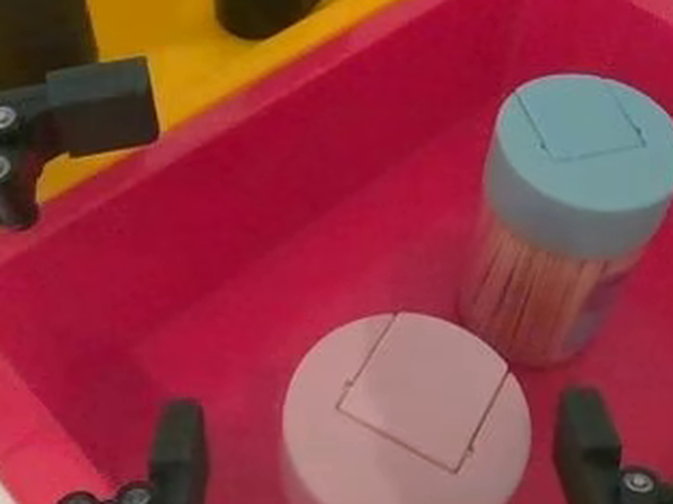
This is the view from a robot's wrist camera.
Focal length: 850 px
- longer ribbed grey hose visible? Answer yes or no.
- No
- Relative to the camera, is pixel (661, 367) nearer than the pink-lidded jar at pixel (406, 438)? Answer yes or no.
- No
